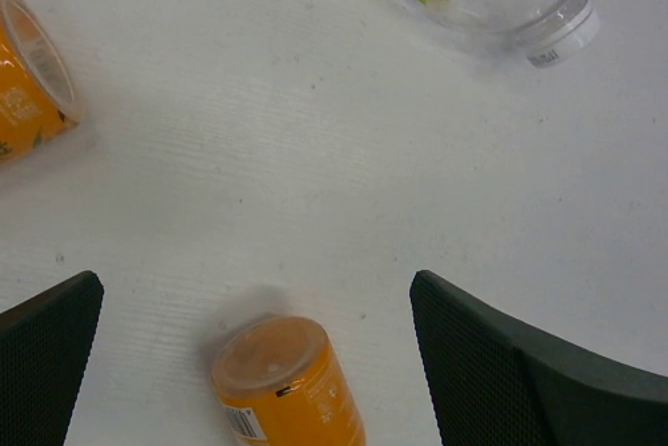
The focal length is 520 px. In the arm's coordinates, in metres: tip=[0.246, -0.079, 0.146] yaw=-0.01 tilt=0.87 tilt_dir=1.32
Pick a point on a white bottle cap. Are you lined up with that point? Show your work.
White bottle cap: pixel (576, 34)
Going straight down, the gripper lands at: (188, 265)
Gap right in the picture: about 0.194 m
Gap up in the picture: about 0.124 m
Picture right, in the arm's axes = (cos(yaw), sin(yaw)) = (cos(-0.01), sin(-0.01)) = (1.000, -0.010)
Picture up, in the arm's axes = (-sin(yaw), cos(yaw)) = (0.010, 1.000)
Move = gap right * picture right + gap up * picture up = 0.194 * (1.000, -0.010) + 0.124 * (0.010, 1.000) = (0.195, 0.122) m
New position = tip + move = (0.246, -0.079) + (0.195, 0.122) = (0.441, 0.043) m
Length of the move = sqrt(0.195^2 + 0.122^2) = 0.230 m
Lined up (within 0.02 m)? 0.230 >= 0.02, so no
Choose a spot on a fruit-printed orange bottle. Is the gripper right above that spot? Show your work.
Fruit-printed orange bottle: pixel (279, 383)
Going straight down, the gripper lands at: (188, 265)
Gap right in the picture: about 0.033 m
Gap up in the picture: about -0.049 m
Picture right, in the arm's axes = (cos(yaw), sin(yaw)) = (cos(-0.01), sin(-0.01)) = (1.000, -0.010)
Picture up, in the arm's axes = (-sin(yaw), cos(yaw)) = (0.010, 1.000)
Move = gap right * picture right + gap up * picture up = 0.033 * (1.000, -0.010) + (-0.049) * (0.010, 1.000) = (0.033, -0.049) m
New position = tip + move = (0.246, -0.079) + (0.033, -0.049) = (0.279, -0.128) m
Length of the move = sqrt(0.033^2 + (-0.049)^2) = 0.059 m
Lined up (within 0.02 m)? 0.059 >= 0.02, so no
